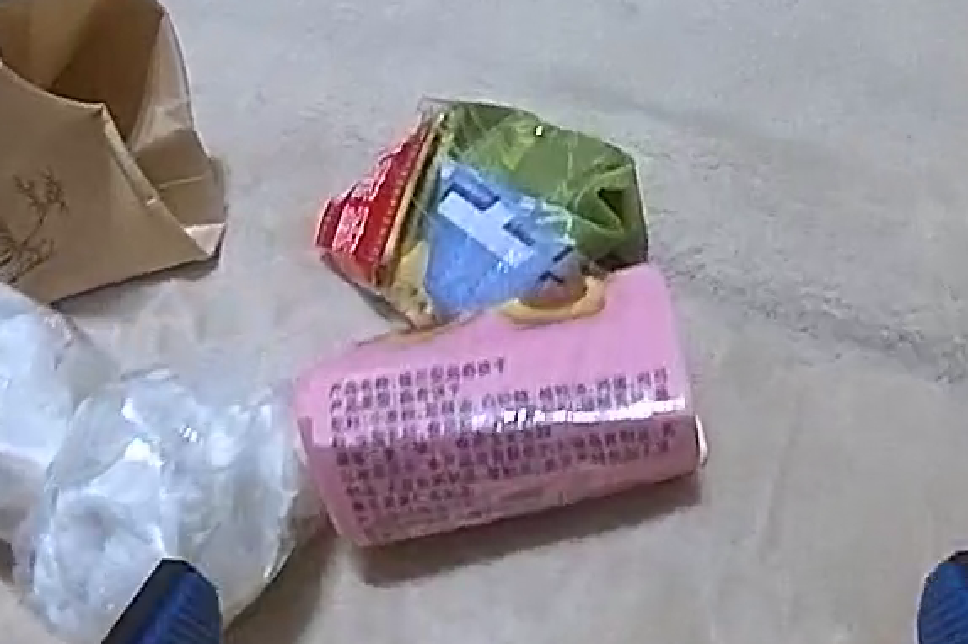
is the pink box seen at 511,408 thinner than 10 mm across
no
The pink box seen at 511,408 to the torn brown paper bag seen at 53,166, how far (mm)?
It's about 126 mm.
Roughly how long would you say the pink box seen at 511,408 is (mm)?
61 mm, roughly.
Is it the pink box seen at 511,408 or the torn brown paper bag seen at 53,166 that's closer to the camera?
The pink box is nearer.
